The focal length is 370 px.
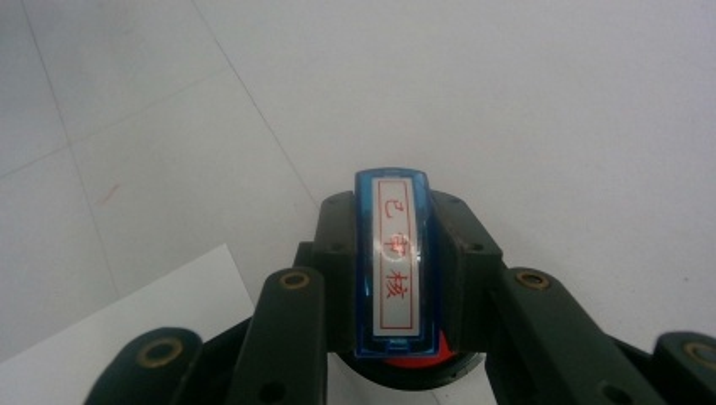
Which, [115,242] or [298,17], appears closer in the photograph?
[115,242]

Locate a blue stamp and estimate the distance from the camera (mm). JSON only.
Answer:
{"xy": [395, 260], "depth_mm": 84}

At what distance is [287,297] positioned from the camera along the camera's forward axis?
65 millimetres

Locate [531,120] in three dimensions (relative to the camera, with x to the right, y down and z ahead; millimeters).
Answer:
(83, -39, 176)

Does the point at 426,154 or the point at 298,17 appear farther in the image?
the point at 298,17

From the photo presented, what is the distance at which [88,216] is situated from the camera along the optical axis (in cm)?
17.0

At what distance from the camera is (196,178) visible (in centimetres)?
17.4

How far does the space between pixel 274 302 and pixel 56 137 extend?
196 millimetres

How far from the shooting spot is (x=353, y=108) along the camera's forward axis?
7.26 inches

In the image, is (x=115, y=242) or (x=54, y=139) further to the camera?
(x=54, y=139)

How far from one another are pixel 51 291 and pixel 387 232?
15.9cm

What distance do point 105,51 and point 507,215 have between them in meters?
0.24

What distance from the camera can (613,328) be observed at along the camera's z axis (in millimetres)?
136

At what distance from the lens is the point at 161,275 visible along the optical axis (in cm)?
15.6

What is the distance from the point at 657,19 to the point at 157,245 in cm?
27.8

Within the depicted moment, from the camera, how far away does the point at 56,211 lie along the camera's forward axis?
0.17 metres

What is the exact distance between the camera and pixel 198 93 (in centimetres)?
19.5

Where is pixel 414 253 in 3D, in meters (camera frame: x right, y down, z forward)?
(0.013, 0.012, 0.084)
